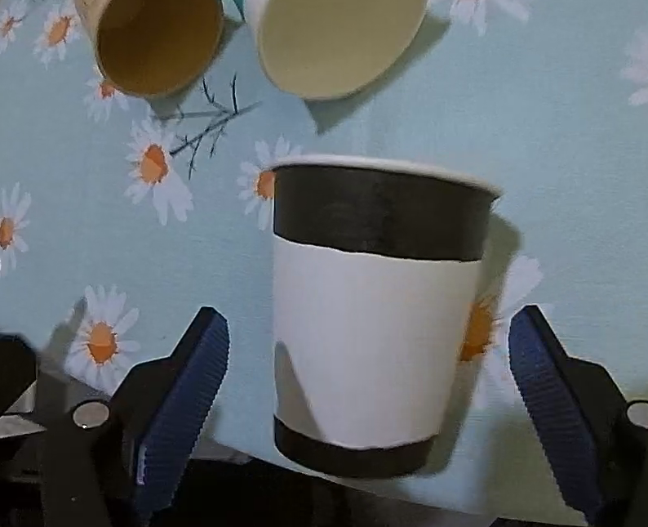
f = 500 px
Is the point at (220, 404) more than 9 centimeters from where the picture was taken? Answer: Yes.
